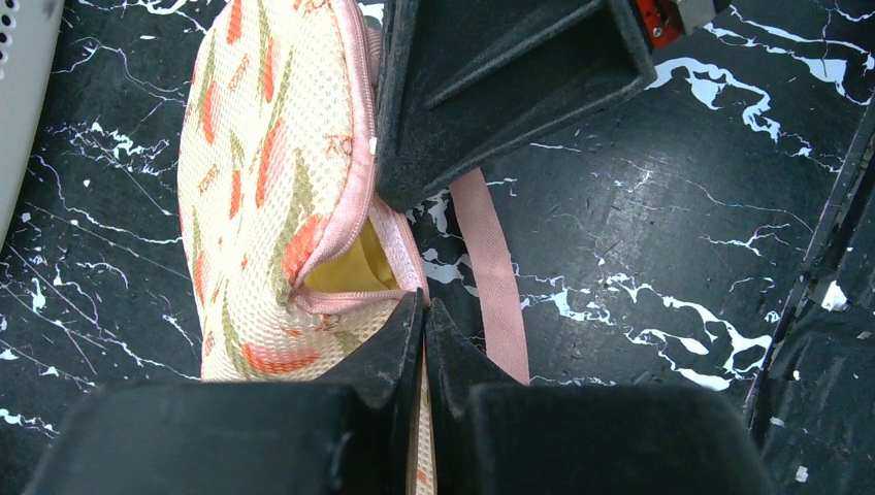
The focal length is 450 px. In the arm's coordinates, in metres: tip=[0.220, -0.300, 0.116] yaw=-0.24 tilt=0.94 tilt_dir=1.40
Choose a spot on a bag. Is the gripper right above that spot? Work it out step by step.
Bag: at (301, 255)
Going straight down, the gripper lands at: (443, 296)
Error right in the image ~ -0.034 m
Error up in the image ~ 0.016 m
Image right, in the arm's axes = (cos(yaw), sin(yaw)) = (cos(-0.24), sin(-0.24)) = (0.971, -0.238)
Image up, in the arm's axes = (-sin(yaw), cos(yaw)) = (0.238, 0.971)
Move = error right * image right + error up * image up = -0.034 * (0.971, -0.238) + 0.016 * (0.238, 0.971) = (-0.029, 0.024) m
New position = tip + move = (0.220, -0.300) + (-0.029, 0.024) = (0.191, -0.276) m
Length of the move = sqrt((-0.029)**2 + 0.024**2) = 0.038 m
Lined up (within 0.02 m)? 0.038 >= 0.02, so no
